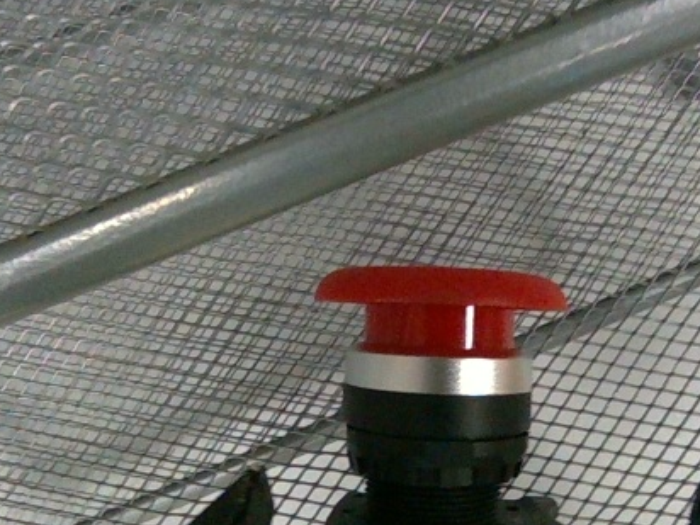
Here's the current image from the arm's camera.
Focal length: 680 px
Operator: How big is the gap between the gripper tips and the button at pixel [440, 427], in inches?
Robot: 0.4in.
